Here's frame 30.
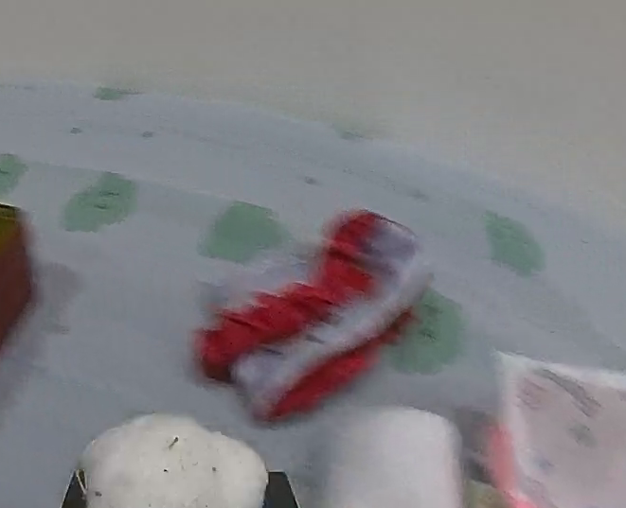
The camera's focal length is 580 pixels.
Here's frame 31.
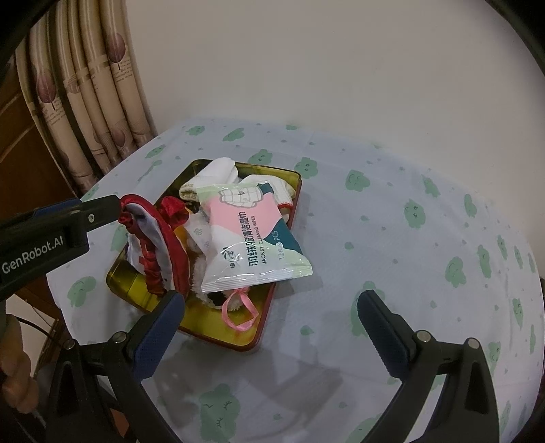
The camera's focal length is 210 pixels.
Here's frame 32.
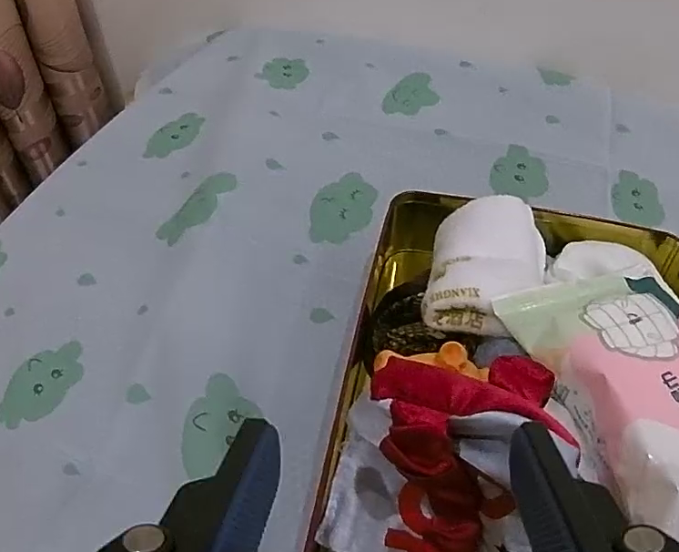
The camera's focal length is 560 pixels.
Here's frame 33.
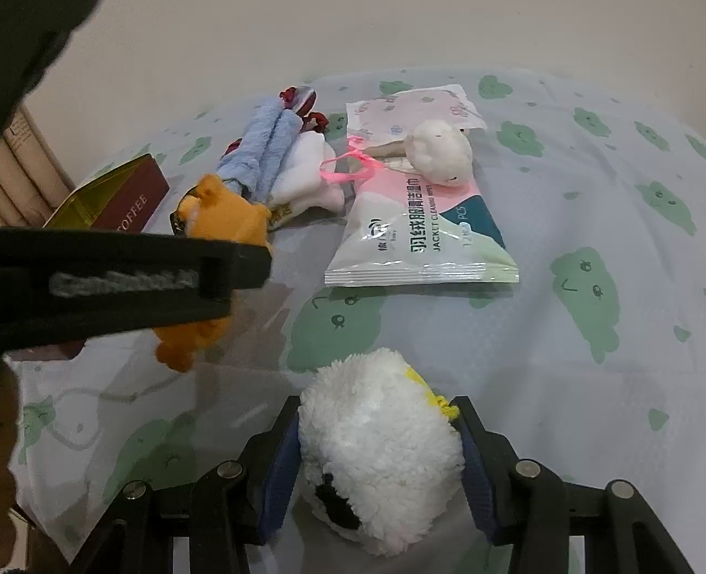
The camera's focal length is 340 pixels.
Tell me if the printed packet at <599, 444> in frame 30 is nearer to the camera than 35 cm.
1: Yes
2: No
1: Yes

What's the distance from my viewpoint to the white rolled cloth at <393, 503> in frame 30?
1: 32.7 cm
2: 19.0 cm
2: 19.0 cm

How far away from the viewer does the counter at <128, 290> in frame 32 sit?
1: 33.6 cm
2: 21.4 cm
1: 33.6 cm

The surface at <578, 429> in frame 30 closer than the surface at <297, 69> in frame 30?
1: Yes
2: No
1: Yes

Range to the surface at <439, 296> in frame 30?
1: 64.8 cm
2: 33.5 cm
2: 33.5 cm

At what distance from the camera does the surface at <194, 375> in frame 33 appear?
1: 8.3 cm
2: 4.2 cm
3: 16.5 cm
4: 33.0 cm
3: 16.5 cm

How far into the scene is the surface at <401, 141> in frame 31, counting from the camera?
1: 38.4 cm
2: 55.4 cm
1: 38.4 cm

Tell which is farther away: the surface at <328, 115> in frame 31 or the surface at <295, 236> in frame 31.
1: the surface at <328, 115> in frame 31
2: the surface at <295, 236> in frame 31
1: the surface at <328, 115> in frame 31

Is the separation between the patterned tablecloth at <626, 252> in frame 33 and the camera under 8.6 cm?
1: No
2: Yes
1: No

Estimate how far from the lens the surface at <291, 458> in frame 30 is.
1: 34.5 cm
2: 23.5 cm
2: 23.5 cm

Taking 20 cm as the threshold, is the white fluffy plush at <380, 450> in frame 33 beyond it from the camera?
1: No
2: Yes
1: No

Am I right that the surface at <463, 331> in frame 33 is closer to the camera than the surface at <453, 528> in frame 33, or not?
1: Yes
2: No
2: No

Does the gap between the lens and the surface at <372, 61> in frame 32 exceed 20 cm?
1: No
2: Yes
2: Yes

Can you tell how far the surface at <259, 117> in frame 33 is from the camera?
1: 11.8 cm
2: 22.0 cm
2: 22.0 cm

